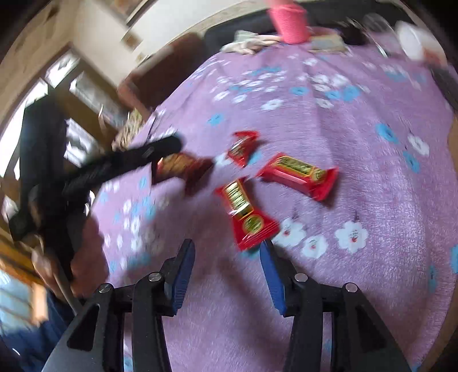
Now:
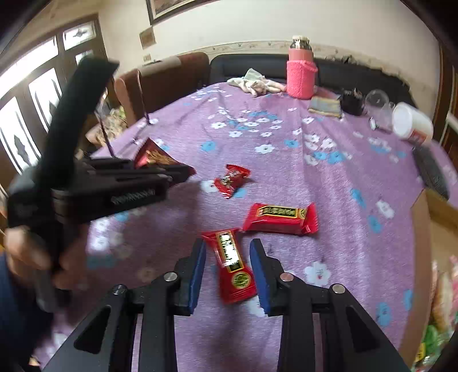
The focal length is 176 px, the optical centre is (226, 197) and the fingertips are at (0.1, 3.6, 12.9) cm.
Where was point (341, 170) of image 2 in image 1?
[360, 107]
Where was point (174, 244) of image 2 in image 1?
[198, 228]
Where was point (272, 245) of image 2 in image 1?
[296, 209]
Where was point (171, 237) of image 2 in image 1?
[195, 222]
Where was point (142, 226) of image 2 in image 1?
[168, 218]
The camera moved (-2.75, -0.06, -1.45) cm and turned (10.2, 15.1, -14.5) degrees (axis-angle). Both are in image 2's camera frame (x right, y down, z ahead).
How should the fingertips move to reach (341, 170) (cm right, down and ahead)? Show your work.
Same point in image 1: (360, 107)
Lens distortion: too large to triangulate
Estimated depth ≈ 17.8 cm
Right of the camera ≈ 13.8 cm
Down from the camera ≈ -3.2 cm
Offset = (right, down, depth) − fingertips = (13.8, -3.2, 17.8) − (0.1, 3.6, 12.9) = (13.7, -6.8, 4.9) cm
Between the fingers? no
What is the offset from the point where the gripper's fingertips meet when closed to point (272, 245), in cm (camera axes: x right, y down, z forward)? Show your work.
Same point in image 1: (296, 209)
Lens distortion: small
With the camera's turn undone = (296, 209) rotated by (-10.2, -15.1, 14.5) degrees = (239, 250)
Parallax in x = 239 − 272 = -33 px
Pixels from centre = 239 − 226 = 13 px
Depth = (focal length × move right − pixels from centre × move ahead) / parallax = (176 × (-2.75) − 13 × (-1.45)) / (-33) = (-484 − (-18.85)) / (-33) = -465.15 / (-33) = 14.1 cm
Right of the camera ≈ 3.9 cm
Down from the camera ≈ 4.1 cm
Offset = (right, down, depth) − fingertips = (3.9, 4.1, 14.1) − (0.1, 3.6, 12.9) = (3.8, 0.5, 1.2) cm
Between the fingers? maybe
